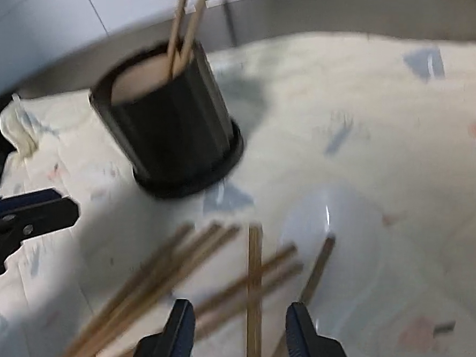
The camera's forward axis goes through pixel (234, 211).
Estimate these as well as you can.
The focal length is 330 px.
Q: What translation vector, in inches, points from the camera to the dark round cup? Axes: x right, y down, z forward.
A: (-1.8, -2.7, 9.6)
